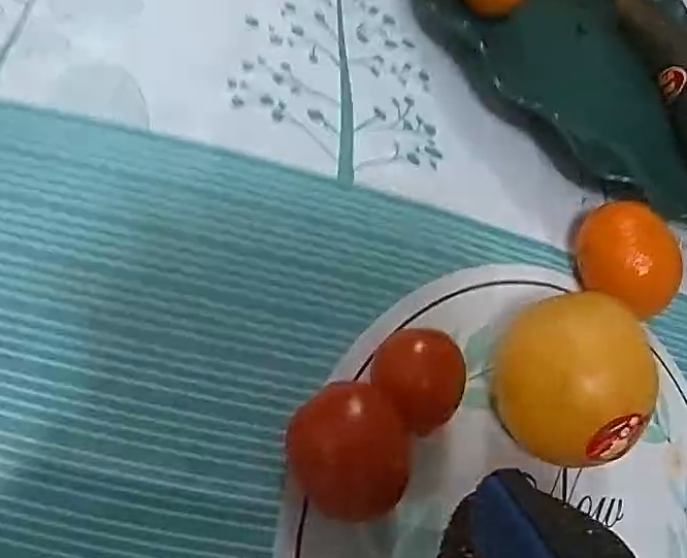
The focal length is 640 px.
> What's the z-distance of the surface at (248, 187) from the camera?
~204 mm.
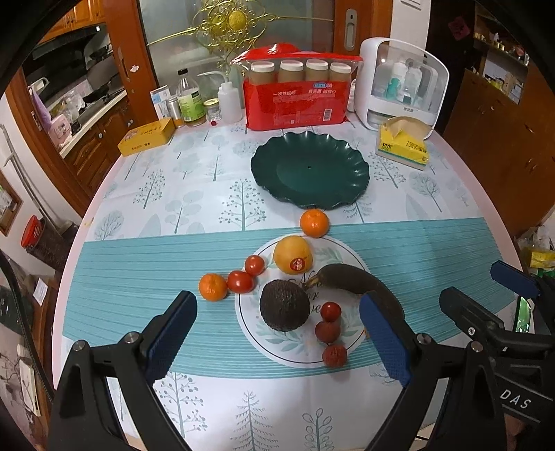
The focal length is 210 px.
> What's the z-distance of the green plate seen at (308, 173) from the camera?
~418 mm.
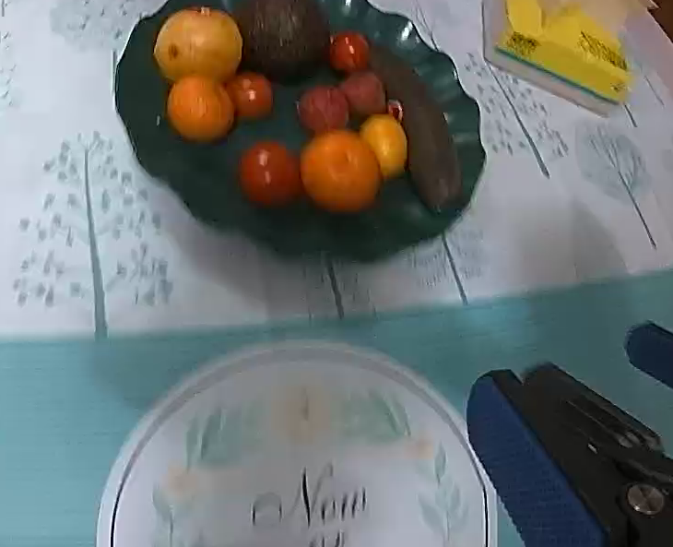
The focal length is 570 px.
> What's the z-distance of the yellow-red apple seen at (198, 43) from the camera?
~306 mm.
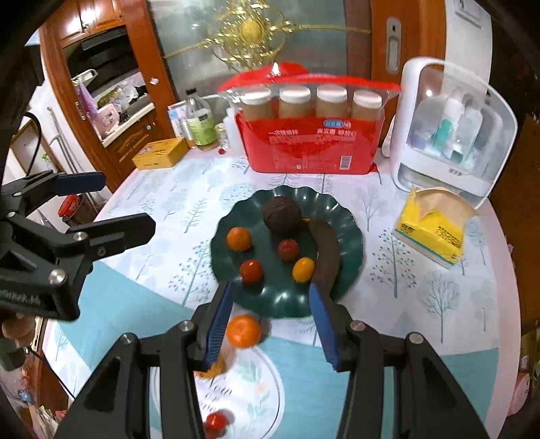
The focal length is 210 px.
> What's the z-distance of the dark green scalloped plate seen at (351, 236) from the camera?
~313 mm.
